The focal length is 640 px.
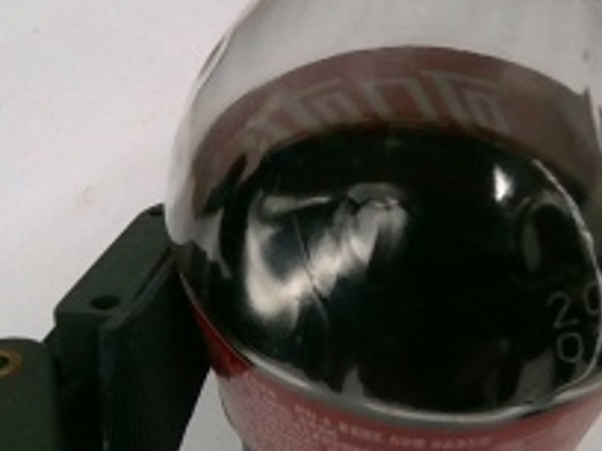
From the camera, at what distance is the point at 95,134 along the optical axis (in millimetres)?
279

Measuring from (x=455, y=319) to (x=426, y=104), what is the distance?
0.023 metres

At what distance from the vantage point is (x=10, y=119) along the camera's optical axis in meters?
0.285

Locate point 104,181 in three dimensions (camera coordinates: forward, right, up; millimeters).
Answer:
(262, -77, 17)

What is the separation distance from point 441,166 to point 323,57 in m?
0.018

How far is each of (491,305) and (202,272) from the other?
35 mm

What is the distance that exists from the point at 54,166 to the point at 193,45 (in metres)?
0.094

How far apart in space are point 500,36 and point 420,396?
0.127 feet

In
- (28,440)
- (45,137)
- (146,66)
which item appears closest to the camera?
(28,440)

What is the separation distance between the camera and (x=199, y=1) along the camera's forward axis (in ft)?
1.122

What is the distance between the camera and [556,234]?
2.62 inches

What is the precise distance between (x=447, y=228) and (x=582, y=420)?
31mm

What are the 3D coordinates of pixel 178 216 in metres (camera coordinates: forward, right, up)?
(0.085, -0.016, 0.001)

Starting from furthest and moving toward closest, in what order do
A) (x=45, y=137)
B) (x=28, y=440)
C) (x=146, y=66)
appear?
1. (x=146, y=66)
2. (x=45, y=137)
3. (x=28, y=440)

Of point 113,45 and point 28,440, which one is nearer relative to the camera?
point 28,440

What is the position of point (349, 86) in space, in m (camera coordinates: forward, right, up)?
(0.069, 0.005, 0.015)

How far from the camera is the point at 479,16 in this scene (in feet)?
0.204

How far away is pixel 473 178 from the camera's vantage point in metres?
0.066

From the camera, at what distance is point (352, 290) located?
69mm

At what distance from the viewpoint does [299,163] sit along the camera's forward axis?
7.1cm

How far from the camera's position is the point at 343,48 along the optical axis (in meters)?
0.069

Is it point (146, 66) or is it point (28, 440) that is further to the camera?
point (146, 66)

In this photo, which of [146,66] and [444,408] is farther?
[146,66]
